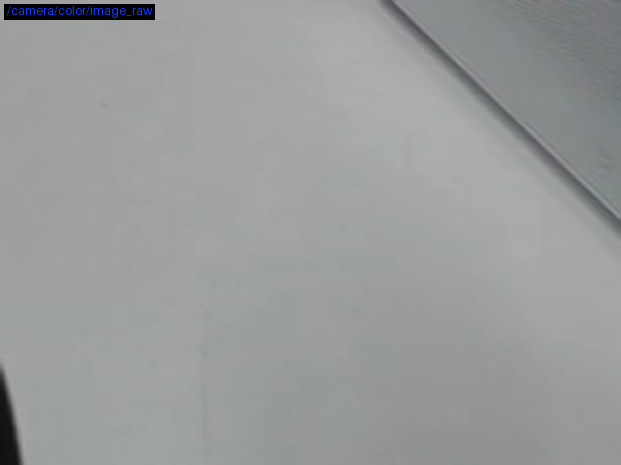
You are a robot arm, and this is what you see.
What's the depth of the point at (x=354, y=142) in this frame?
About 48.1 centimeters

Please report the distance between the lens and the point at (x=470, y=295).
About 42.3 centimeters

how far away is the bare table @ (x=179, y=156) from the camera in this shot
About 48.5 centimeters

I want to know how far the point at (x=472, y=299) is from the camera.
About 42.1 centimeters

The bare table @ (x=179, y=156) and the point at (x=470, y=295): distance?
About 15.2 centimeters

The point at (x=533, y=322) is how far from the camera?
About 41.1 centimeters

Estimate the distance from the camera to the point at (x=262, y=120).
About 49.5 centimeters

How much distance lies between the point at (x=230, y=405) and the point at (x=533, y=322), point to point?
About 12.3 centimeters

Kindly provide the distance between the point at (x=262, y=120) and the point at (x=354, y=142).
About 4.7 centimeters

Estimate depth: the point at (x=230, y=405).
About 40.3 centimeters

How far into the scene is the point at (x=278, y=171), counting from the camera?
About 47.4 centimeters

